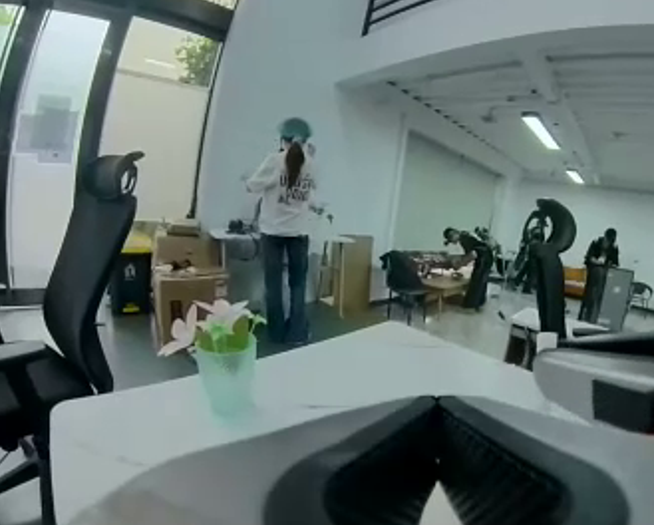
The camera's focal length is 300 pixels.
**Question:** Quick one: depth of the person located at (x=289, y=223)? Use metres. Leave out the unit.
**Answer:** 2.2

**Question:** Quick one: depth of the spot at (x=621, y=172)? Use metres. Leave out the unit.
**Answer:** 3.2

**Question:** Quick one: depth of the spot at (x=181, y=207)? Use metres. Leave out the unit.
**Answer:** 2.8

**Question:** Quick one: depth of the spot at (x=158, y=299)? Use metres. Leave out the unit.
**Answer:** 2.0

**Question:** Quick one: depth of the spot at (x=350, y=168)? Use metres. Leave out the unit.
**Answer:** 3.3

